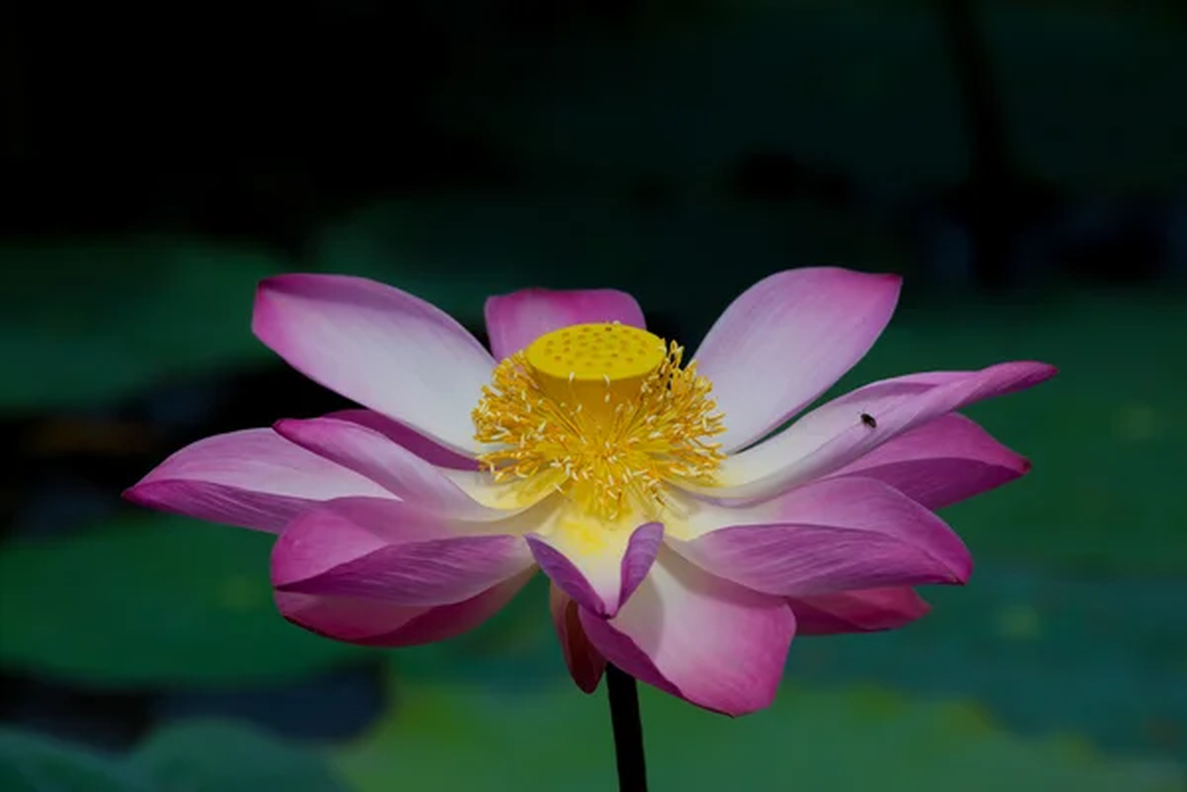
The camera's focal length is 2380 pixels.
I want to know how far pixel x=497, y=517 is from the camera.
Around 21.6 inches.

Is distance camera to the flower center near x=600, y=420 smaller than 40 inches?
yes

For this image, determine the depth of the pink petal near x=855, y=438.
It's about 20.3 inches away.

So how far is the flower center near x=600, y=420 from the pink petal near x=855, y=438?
Estimated: 3.1 inches.

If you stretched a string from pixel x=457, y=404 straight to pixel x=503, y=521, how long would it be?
roughly 2.1 inches

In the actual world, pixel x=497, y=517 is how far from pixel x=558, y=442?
Around 1.2 inches.

